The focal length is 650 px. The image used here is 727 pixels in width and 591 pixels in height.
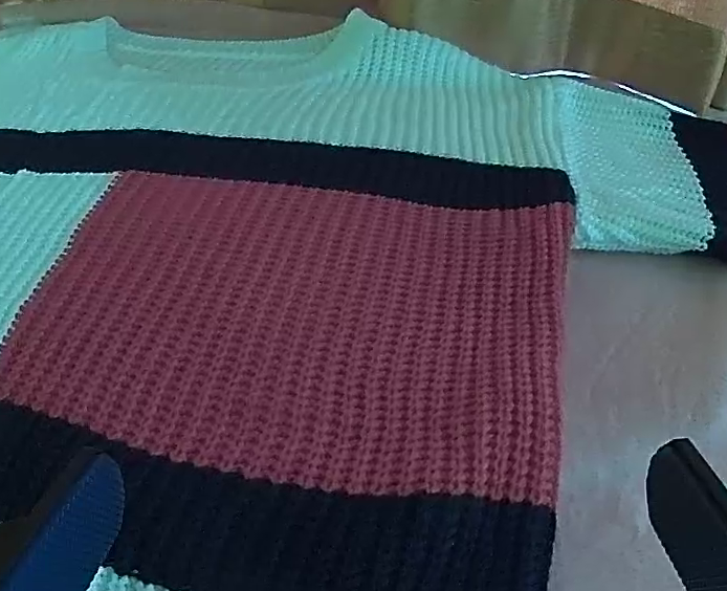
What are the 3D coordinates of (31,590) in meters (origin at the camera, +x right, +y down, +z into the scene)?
(-0.045, 0.040, 0.073)

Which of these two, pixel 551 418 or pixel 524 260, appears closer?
pixel 551 418

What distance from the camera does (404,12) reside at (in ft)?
1.410

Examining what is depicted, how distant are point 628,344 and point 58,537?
0.248m

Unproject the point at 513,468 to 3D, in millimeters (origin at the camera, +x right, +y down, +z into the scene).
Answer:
(52, 60, 215)

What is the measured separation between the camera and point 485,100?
413mm

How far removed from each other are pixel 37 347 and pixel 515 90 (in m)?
0.341

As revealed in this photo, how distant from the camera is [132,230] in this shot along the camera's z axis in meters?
0.297

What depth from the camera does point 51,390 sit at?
22.6cm

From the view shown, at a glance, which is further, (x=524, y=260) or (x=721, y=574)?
(x=524, y=260)

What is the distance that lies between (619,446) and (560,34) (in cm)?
32.7

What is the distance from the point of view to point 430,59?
431 mm

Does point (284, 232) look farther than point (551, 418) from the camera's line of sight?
Yes

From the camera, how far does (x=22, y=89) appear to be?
0.397 metres

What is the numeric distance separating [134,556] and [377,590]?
0.254ft

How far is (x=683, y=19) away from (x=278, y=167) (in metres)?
0.311

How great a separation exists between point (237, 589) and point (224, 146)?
24.9 cm

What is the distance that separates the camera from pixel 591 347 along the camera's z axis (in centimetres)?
26.8

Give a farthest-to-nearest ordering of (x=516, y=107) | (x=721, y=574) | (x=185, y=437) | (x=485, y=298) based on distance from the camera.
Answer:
(x=516, y=107), (x=485, y=298), (x=185, y=437), (x=721, y=574)

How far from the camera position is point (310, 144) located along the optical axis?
0.360 metres

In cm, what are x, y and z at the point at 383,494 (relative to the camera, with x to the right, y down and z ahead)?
(0.7, 6.6, 20.7)

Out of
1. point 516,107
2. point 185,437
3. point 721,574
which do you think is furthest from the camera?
point 516,107

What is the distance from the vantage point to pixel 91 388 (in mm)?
229
